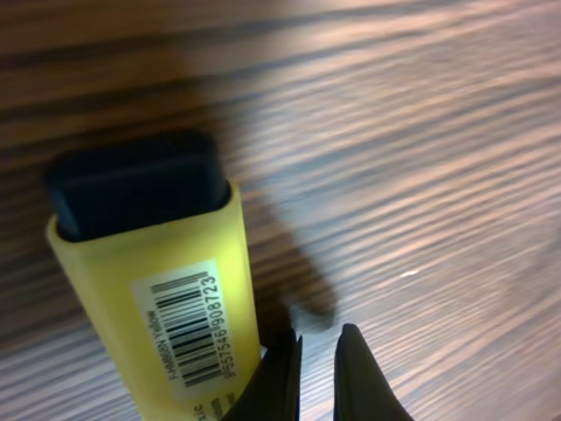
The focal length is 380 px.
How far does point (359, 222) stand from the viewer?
0.083 meters

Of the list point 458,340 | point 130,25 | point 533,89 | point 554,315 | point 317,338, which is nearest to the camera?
point 130,25

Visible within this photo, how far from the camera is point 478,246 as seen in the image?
0.344 ft

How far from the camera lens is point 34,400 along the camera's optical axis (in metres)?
0.078

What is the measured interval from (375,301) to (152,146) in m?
0.071

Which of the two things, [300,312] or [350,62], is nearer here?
[350,62]

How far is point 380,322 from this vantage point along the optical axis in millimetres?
108

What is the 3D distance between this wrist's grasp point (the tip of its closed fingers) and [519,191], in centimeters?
7.0

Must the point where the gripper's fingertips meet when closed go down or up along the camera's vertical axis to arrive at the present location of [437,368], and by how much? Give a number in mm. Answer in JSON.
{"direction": "down", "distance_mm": 26}

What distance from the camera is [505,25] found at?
0.068 meters

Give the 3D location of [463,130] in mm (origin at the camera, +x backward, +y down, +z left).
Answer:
(-79, -17, -39)

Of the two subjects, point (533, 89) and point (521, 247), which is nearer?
point (533, 89)

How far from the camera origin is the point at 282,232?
77 millimetres

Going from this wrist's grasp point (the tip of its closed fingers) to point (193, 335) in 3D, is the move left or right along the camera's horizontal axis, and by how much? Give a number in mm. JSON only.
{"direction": "left", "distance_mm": 22}

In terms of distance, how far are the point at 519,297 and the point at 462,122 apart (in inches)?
3.51

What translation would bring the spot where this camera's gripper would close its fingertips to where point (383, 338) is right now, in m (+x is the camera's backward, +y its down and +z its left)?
(-0.018, 0.005, -0.025)

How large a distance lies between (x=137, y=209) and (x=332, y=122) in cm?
3.5

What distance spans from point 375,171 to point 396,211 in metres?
0.014

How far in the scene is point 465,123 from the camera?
0.078 m

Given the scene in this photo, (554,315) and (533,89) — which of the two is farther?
(554,315)

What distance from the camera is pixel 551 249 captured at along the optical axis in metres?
0.122

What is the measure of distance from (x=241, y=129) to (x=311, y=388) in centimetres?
8.6

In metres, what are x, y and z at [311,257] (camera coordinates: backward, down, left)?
(-0.084, 0.010, -0.007)

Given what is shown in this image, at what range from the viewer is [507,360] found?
0.162 metres

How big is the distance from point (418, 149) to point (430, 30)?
23 mm

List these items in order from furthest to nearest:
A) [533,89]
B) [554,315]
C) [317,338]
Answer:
[554,315] > [317,338] > [533,89]

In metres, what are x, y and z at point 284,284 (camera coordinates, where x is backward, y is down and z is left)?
(-0.085, 0.017, -0.001)
